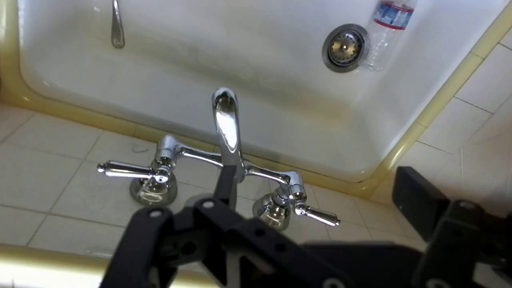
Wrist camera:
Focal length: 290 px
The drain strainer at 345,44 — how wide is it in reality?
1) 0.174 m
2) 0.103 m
2
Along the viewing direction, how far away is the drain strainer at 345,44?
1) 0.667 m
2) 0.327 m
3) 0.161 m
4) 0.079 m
1
